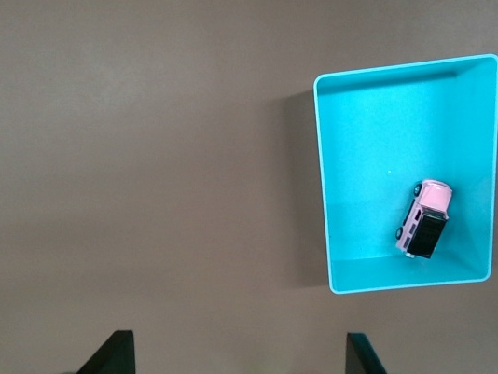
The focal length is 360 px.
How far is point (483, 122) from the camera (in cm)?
51.7
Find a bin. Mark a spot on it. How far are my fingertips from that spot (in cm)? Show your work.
Where the fingertips would meet: pixel (244, 341), depth ≈ 16.4 cm
Bin: pixel (387, 134), depth ≈ 60.2 cm
Forward = object depth - fingertip depth = 60.2 - 16.4 = 43.8 cm
Right of the fingertips ≈ 21.0 cm
Down from the fingertips ≈ -18.5 cm
Distance = sqrt(forward^2 + right^2 + down^2) = sqrt(43.8^2 + 21.0^2 + (-18.5)^2) = 52.0 cm
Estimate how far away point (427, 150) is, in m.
0.605
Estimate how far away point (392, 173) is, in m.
0.617
